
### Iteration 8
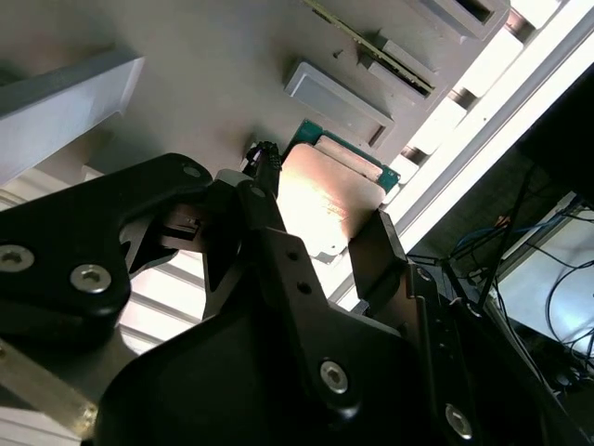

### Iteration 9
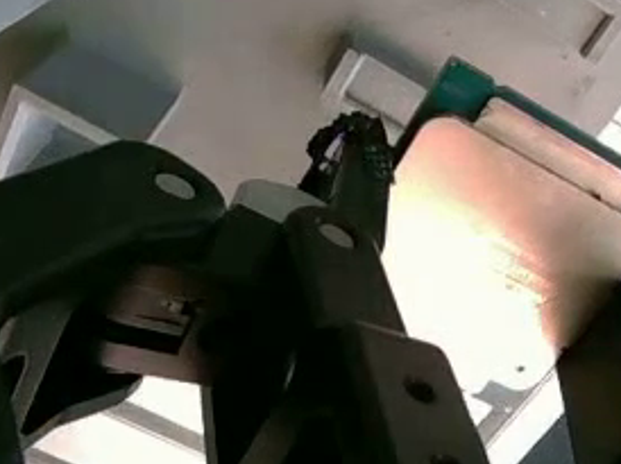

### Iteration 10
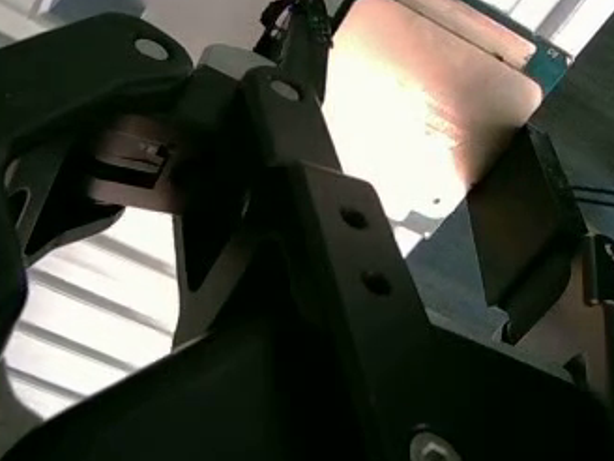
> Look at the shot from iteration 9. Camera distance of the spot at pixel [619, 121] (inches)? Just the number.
10.1
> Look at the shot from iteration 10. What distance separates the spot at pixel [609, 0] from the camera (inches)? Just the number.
11.2
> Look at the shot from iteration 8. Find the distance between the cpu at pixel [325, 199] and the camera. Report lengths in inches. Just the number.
5.8
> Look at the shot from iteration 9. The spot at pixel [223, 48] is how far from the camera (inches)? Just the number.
10.1
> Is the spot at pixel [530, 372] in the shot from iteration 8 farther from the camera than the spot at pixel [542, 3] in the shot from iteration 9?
no
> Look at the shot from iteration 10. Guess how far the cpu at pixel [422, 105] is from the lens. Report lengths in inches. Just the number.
5.9
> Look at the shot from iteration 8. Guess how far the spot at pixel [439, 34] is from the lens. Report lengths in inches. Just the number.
6.9
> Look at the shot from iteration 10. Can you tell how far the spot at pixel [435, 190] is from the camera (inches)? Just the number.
6.3
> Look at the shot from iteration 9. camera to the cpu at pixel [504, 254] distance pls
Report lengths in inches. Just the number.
5.8
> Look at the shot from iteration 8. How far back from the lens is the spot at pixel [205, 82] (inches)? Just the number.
7.4
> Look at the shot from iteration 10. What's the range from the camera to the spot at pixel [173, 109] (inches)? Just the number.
4.2
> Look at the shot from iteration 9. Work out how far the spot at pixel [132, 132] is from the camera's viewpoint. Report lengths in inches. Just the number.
9.3
